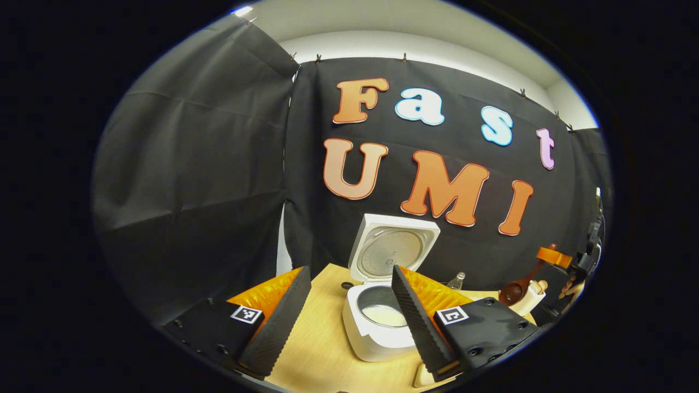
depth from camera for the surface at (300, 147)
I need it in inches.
35.4 in.
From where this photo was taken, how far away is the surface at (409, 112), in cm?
69.7 cm.
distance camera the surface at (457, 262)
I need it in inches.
26.7 in.
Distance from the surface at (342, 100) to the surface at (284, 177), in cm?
58.5 cm.
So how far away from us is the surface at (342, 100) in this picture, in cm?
79.6 cm.
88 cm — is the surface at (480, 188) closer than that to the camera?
Yes.
